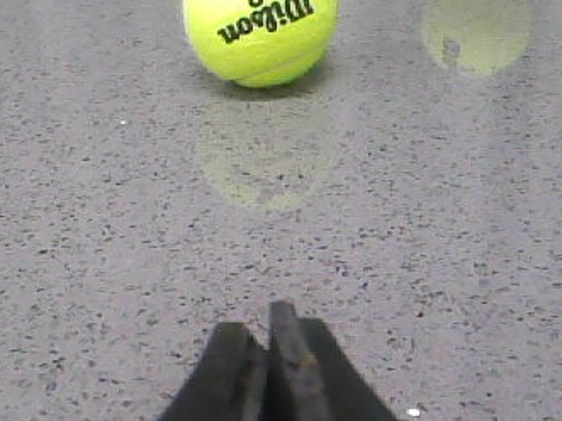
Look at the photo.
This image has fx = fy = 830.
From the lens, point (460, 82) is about 37.6 centimetres away.
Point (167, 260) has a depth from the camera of 26.0 centimetres.
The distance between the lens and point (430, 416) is 19.8 centimetres.
